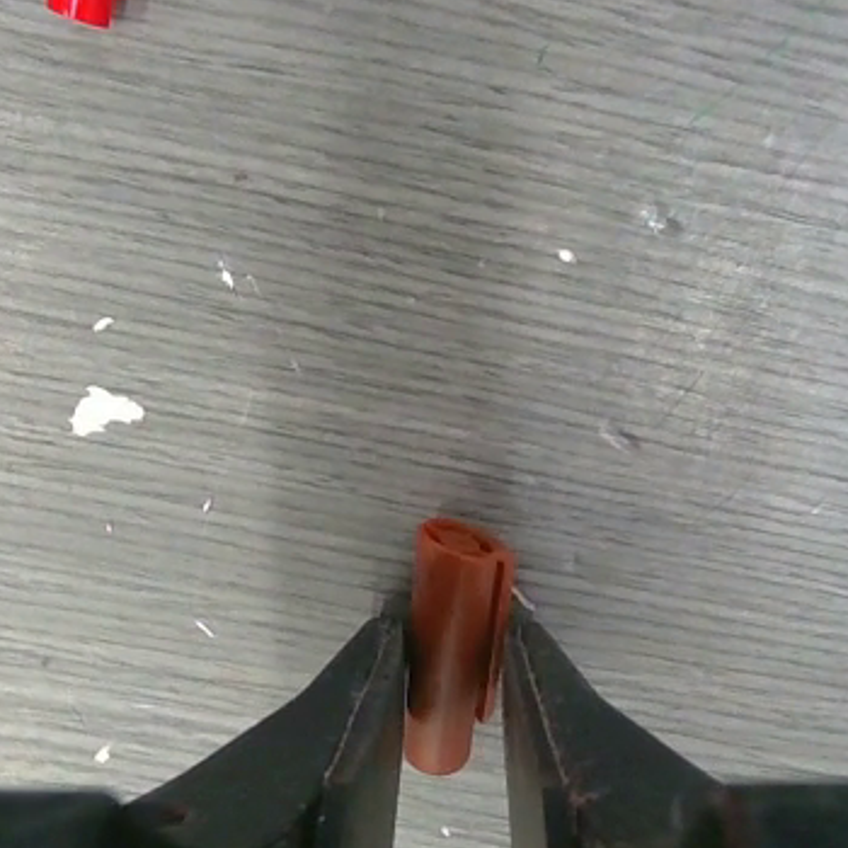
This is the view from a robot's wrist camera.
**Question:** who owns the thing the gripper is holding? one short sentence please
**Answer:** i can't tell who owns it from a photo.

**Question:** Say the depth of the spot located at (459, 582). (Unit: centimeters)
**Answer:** 14

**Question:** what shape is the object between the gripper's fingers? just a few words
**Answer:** a short cylinder, roughly

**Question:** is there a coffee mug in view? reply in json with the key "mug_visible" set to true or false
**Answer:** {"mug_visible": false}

